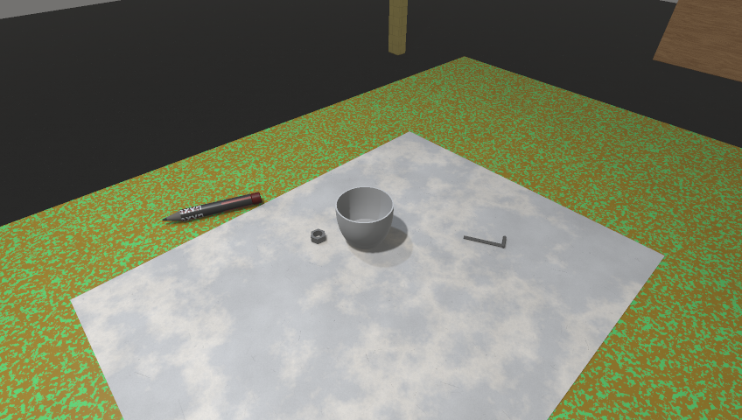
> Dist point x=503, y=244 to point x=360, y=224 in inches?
Roughly 5.4 inches
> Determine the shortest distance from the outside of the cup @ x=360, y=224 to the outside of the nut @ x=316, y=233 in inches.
Roughly 0.6 inches
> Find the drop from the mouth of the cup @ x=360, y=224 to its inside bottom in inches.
Roughly 1.4 inches
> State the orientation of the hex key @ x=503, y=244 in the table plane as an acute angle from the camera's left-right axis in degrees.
Roughly 19°
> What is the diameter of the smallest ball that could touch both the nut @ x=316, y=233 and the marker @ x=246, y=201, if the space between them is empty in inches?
Roughly 3.0 inches
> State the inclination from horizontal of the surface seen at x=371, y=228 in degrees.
Roughly 88°
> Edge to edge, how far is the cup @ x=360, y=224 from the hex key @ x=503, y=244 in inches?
Roughly 2.8 inches
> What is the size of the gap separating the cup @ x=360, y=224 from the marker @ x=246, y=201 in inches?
Roughly 3.8 inches
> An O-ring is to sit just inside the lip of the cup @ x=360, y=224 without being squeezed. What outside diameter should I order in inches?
Roughly 2.0 inches
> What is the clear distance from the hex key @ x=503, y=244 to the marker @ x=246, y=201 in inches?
Roughly 8.3 inches
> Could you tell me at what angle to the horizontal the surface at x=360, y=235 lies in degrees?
Roughly 83°
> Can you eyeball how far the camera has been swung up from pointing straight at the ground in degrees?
Roughly 50°
